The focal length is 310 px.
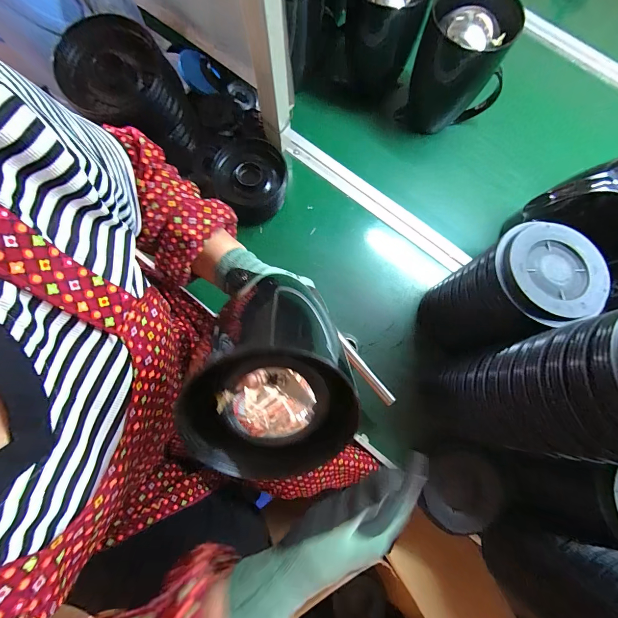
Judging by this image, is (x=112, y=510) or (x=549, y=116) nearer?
(x=112, y=510)

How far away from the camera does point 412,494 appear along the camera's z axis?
30.2 centimetres

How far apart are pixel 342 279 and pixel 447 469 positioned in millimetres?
343

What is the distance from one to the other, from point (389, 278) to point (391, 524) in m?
0.378

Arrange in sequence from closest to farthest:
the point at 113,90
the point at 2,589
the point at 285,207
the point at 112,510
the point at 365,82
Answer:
the point at 2,589
the point at 112,510
the point at 113,90
the point at 285,207
the point at 365,82

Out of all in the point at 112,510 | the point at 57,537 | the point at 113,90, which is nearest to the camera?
the point at 57,537

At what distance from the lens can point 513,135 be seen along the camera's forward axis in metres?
0.605

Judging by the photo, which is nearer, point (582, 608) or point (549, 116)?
point (582, 608)

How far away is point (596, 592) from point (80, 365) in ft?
1.857

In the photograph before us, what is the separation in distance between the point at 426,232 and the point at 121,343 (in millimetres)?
514

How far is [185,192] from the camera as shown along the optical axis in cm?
39.2

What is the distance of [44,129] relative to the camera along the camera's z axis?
190 mm

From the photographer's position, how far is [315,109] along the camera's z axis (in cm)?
61.9

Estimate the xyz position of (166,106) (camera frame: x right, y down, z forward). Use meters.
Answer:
(-0.219, -0.312, 0.477)

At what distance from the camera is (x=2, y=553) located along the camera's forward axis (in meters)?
0.190

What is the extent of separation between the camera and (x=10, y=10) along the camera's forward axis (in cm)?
43.5

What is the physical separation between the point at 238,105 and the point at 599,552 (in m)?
0.845

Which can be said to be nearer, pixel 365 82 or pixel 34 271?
pixel 34 271

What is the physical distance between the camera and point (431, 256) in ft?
1.861

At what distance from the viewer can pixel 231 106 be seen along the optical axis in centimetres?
59.3

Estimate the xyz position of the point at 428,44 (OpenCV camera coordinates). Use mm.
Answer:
(201, -443, 520)

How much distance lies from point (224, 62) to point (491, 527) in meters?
0.862

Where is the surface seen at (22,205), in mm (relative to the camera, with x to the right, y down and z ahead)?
(-181, -65, 196)
